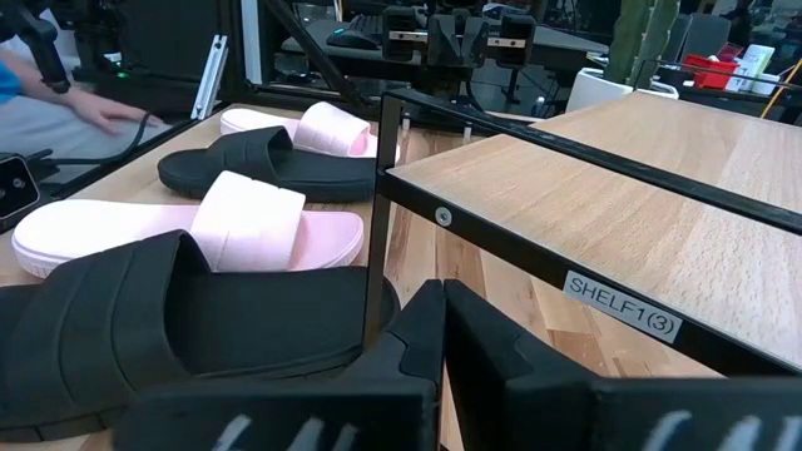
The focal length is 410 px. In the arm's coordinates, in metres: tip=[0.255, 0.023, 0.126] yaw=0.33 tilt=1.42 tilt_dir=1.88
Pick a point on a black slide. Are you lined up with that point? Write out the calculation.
Black slide: at (134, 321)
Going straight down, the gripper lands at: (446, 304)
Offset right in the picture ~ -0.140 m
Offset up in the picture ~ 0.068 m (measured parallel to the ground, though from here the point appears below the landing spot)
Picture right, in the arm's axes = (cos(yaw), sin(yaw)) = (cos(0.33), sin(0.33)) = (0.946, 0.324)
Picture up, in the arm's axes = (-sin(yaw), cos(yaw)) = (-0.324, 0.946)
Move = offset right * picture right + offset up * picture up = -0.140 * (0.946, 0.324) + 0.068 * (-0.324, 0.946) = (-0.154, 0.019) m
Goal = tip + move = (0.255, 0.023) + (-0.154, 0.019) = (0.101, 0.042) m
Length of the move = sqrt((-0.154)**2 + 0.019**2) = 0.155 m
Lined up (within 0.02 m)? 0.155 >= 0.02, so no
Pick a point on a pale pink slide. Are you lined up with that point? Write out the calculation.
Pale pink slide: at (252, 227)
Going straight down, the gripper lands at: (446, 304)
Offset right in the picture ~ -0.113 m
Offset up in the picture ~ 0.168 m
Picture right, in the arm's axes = (cos(yaw), sin(yaw)) = (cos(0.33), sin(0.33)) = (0.946, 0.324)
Picture up, in the arm's axes = (-sin(yaw), cos(yaw)) = (-0.324, 0.946)
Move = offset right * picture right + offset up * picture up = -0.113 * (0.946, 0.324) + 0.168 * (-0.324, 0.946) = (-0.161, 0.122) m
Goal = tip + move = (0.255, 0.023) + (-0.161, 0.122) = (0.094, 0.145) m
Length of the move = sqrt((-0.161)**2 + 0.122**2) = 0.202 m
Lined up (within 0.02 m)? 0.202 >= 0.02, so no
